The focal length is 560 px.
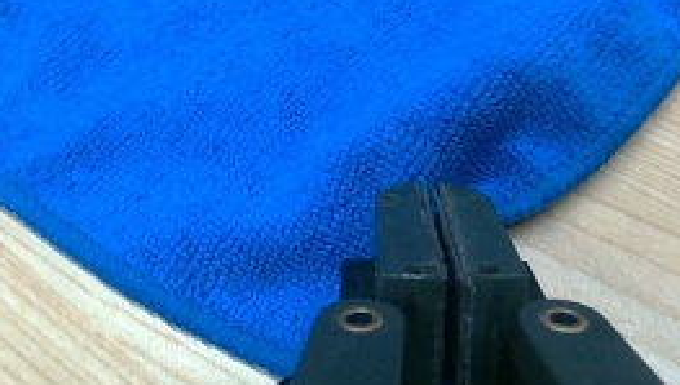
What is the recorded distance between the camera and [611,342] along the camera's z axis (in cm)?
6.3

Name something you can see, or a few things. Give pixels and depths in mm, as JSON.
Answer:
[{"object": "cloth", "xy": [223, 52], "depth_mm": 152}]

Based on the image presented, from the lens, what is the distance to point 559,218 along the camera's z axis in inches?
4.54

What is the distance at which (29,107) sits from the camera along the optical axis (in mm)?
152

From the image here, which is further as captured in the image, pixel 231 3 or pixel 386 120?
pixel 231 3

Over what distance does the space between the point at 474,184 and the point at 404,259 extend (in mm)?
35

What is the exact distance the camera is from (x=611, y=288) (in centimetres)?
10.6

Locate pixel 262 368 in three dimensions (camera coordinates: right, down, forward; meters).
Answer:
(-0.013, 0.030, 0.096)

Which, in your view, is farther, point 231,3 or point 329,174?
point 231,3

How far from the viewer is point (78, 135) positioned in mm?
145

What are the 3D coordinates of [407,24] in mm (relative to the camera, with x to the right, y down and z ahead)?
(18, -44, 146)

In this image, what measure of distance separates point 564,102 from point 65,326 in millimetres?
118

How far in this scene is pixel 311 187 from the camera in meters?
0.106

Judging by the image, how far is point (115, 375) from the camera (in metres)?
0.113

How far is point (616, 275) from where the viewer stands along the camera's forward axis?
108mm

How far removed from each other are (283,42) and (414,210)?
78mm

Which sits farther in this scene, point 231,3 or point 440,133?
point 231,3

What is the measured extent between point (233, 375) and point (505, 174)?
68 mm
